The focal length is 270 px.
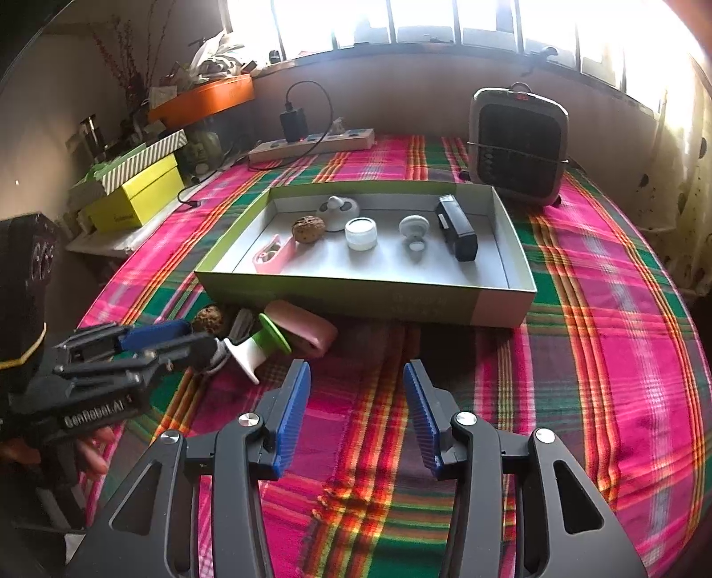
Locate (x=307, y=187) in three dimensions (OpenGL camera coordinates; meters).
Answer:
(-0.049, 0.118, -0.273)

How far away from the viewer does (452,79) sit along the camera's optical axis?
405 mm

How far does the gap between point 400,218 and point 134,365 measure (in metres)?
0.25

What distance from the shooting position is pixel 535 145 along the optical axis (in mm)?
207

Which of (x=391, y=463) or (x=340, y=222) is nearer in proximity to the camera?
(x=391, y=463)

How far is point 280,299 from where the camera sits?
0.572 feet

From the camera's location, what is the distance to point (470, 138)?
10.01 inches

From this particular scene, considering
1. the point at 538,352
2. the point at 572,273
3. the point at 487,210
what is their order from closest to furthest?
the point at 538,352, the point at 572,273, the point at 487,210

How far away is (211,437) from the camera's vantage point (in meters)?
0.07

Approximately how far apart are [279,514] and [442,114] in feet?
2.17

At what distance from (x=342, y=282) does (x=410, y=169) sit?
0.28 metres

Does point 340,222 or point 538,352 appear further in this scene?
point 340,222

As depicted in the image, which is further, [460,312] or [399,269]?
[399,269]

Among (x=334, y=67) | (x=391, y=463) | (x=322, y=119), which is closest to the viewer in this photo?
(x=391, y=463)

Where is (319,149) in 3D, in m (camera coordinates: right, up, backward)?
(-0.064, 0.279, -0.457)

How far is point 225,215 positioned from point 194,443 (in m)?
0.33

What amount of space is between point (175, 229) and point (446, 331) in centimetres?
39.2

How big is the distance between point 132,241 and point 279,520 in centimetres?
49.1

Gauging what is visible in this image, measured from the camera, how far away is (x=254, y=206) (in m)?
0.26

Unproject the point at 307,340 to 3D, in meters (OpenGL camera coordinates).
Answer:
(-0.026, -0.024, -0.154)

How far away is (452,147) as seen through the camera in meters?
0.43

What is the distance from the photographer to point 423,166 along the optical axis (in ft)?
1.16

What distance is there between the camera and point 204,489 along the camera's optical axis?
0.11 m
